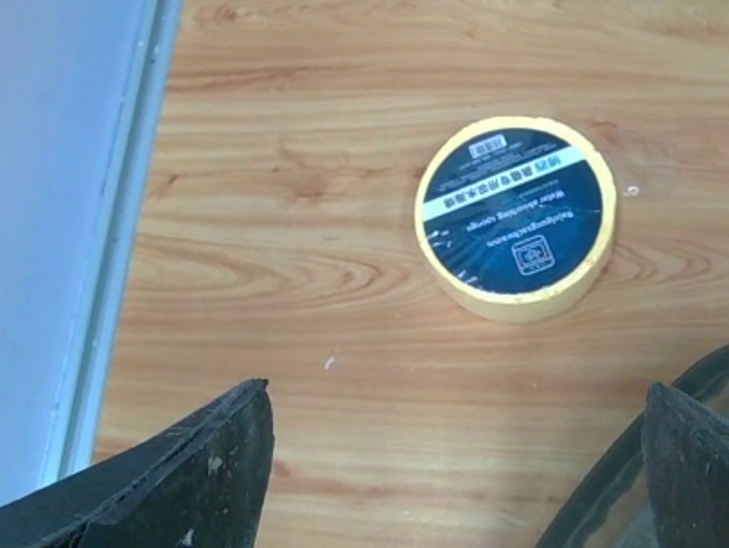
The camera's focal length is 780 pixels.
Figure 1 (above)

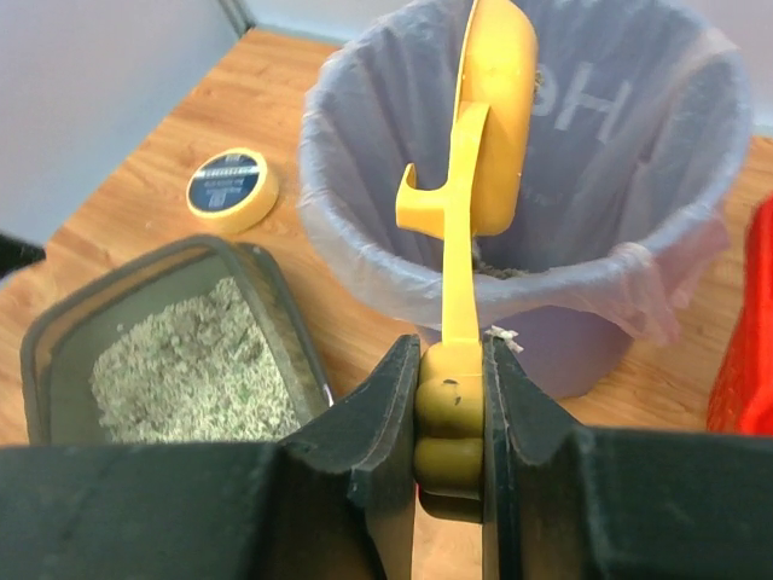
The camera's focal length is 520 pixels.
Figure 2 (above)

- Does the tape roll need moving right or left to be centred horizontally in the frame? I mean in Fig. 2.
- right
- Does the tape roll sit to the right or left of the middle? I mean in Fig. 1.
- right
